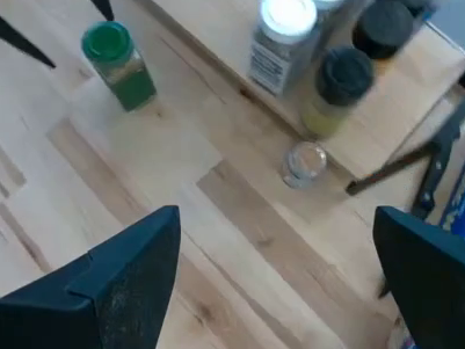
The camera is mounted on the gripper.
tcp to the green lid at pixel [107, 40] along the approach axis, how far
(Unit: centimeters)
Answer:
about 25.2 centimetres
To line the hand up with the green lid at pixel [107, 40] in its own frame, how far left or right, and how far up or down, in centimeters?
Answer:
13.3 centimetres left / 3.6 centimetres up
